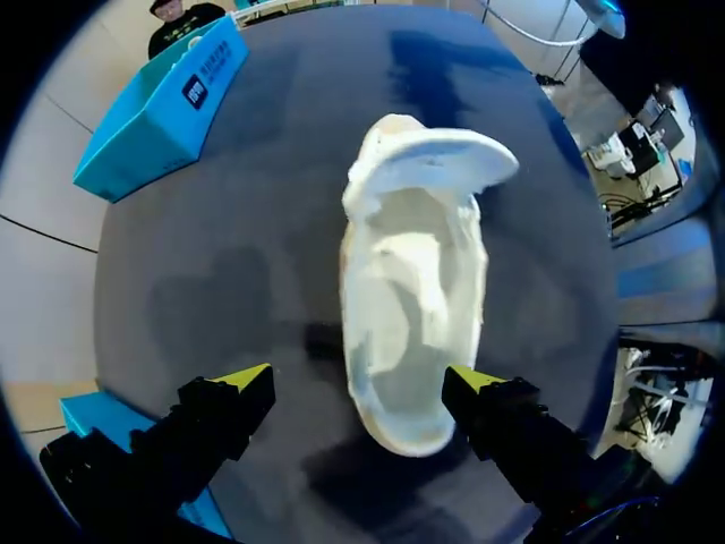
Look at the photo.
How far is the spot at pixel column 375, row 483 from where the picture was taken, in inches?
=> That's 7.7 in.
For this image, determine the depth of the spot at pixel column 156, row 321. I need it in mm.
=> Roughly 242 mm from the viewpoint.
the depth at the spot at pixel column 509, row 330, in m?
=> It's about 0.214 m away.
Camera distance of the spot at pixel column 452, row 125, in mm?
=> Somewhere near 257 mm.
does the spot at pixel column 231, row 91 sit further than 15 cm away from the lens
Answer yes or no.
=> Yes
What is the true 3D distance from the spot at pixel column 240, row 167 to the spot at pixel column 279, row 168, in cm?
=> Around 6.1 cm, point to point.
